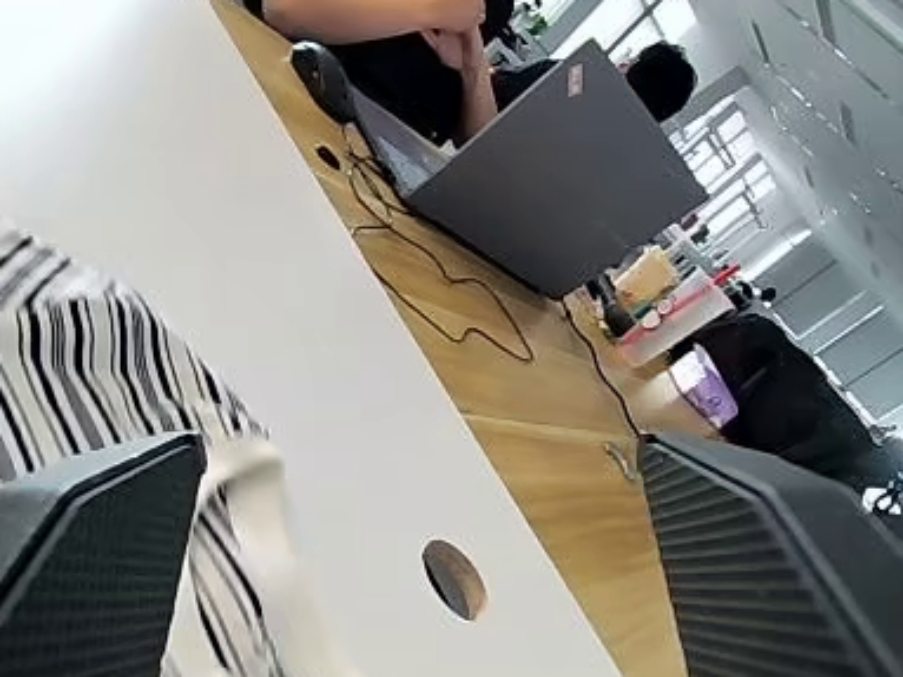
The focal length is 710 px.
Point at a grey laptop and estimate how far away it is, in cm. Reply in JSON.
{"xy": [574, 175], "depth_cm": 78.1}
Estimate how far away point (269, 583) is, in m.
0.29
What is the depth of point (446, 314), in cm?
65.1
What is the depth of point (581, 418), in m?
0.75
